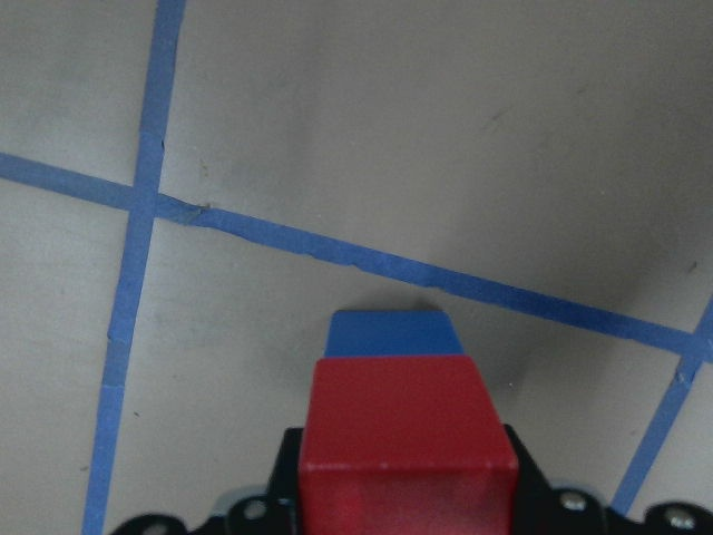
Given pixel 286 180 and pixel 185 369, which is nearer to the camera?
pixel 286 180

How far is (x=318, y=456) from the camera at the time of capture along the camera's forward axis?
0.392 ft

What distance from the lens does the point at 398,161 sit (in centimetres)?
19.9

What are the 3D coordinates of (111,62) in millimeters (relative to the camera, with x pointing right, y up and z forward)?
(-90, 76, 190)

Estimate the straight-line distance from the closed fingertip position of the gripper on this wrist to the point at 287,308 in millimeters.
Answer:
81

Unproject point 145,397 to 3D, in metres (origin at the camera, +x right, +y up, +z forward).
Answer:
(-0.094, -0.057, 0.230)

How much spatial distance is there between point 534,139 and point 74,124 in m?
0.17

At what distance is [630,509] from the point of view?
244mm

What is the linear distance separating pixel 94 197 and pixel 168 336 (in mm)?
64

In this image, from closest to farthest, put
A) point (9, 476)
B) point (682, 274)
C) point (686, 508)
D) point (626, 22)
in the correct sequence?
point (686, 508) → point (626, 22) → point (682, 274) → point (9, 476)

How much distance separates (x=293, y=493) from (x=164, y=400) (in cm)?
13.2

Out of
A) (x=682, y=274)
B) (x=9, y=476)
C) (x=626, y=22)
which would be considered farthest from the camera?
(x=9, y=476)

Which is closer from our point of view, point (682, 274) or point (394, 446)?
point (394, 446)

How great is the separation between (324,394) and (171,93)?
127 mm

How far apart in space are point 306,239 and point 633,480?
0.616ft

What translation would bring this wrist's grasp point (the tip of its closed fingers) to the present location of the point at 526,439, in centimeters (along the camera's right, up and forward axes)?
(6.4, -1.9, 7.3)

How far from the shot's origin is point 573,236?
206 millimetres

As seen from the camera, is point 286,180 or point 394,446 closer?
point 394,446

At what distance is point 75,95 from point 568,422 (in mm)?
244

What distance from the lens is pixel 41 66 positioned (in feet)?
0.62

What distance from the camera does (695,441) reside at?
23.3 centimetres

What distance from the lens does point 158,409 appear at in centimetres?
23.1

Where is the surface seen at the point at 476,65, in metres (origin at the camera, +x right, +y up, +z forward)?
(0.043, 0.074, 0.188)

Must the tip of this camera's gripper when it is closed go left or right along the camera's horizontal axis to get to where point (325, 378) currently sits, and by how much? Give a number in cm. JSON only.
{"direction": "left", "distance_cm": 2.2}

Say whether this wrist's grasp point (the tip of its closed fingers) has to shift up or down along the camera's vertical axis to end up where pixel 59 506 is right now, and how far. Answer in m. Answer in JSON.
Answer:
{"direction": "down", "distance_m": 0.057}

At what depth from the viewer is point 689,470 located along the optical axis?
0.24 metres

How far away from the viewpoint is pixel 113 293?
21.6cm
